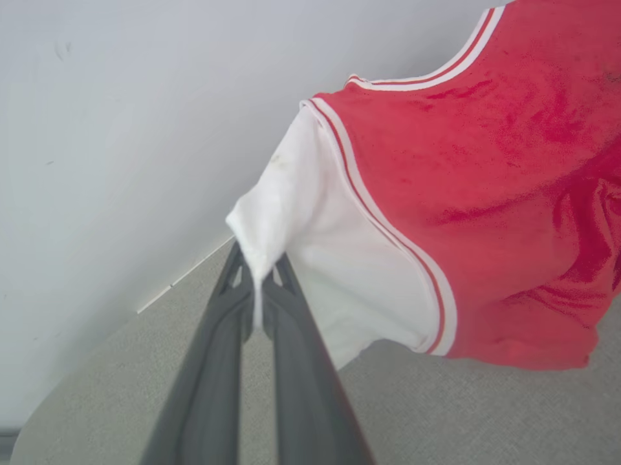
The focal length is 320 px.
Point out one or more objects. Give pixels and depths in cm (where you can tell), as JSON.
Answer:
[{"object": "grey table", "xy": [504, 427], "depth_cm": 27.1}, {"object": "white sleeve", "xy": [336, 258]}, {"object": "garment", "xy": [504, 194]}]

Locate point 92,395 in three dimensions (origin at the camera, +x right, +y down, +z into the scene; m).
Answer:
(-0.279, 0.212, 0.373)

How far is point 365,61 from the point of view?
539 millimetres

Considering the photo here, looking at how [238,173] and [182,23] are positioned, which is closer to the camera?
[182,23]

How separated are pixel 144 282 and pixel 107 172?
9.24 inches

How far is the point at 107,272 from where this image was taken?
49.7 centimetres

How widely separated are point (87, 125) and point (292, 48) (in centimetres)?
30.1

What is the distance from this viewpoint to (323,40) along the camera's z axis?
1.546ft

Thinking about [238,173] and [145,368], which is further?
[238,173]

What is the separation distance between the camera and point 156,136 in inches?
16.29

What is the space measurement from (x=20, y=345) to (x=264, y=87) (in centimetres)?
60.7

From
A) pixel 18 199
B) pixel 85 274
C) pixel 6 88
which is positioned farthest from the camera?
pixel 85 274

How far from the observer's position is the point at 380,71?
0.569 meters

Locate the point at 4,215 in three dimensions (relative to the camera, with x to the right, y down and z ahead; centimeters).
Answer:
(-40.0, -2.2, 35.6)

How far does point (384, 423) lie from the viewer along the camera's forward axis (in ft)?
0.952

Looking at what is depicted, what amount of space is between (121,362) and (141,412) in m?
0.084

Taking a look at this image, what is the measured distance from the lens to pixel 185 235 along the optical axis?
21.36 inches

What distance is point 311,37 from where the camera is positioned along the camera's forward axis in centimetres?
45.7
